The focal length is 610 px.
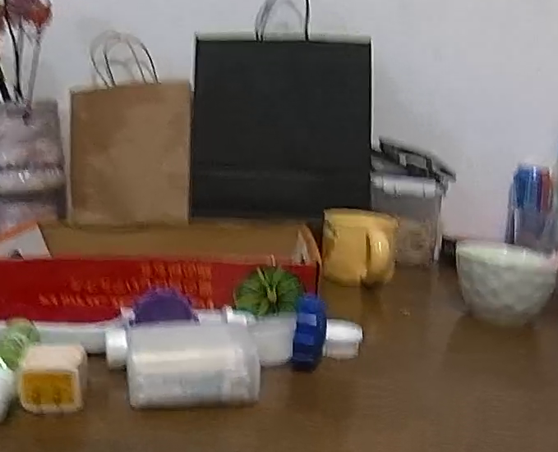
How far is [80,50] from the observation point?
97.9 centimetres

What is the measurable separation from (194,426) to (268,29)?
0.752 metres

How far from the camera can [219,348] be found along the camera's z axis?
394 millimetres

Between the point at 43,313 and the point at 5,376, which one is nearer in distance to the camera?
the point at 5,376

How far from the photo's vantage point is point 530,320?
630mm

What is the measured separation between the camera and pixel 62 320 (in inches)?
19.91

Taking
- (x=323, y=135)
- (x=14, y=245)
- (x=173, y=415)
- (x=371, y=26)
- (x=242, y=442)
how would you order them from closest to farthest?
(x=242, y=442) < (x=173, y=415) < (x=14, y=245) < (x=323, y=135) < (x=371, y=26)

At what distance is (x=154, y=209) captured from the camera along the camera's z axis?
36.26 inches

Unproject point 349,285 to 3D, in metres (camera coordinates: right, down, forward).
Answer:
(0.085, 0.070, 0.735)

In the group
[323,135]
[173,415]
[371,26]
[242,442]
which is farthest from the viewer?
[371,26]

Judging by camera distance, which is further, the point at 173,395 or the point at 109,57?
the point at 109,57

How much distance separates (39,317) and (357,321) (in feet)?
0.992

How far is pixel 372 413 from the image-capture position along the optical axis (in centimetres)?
38.7

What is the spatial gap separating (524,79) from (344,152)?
36.1 centimetres

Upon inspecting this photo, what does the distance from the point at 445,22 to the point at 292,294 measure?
64.6 cm

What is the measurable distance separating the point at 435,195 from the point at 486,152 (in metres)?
0.174

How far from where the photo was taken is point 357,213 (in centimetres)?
85.4

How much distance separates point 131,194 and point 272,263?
48.3cm

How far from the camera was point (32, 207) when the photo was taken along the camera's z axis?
0.916m

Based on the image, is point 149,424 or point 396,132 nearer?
point 149,424

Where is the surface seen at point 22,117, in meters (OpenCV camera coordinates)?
(-0.381, -0.182, 0.878)

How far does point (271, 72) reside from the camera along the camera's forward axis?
0.866 meters

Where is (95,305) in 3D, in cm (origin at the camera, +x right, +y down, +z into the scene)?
(-15.7, 6.6, 50.6)
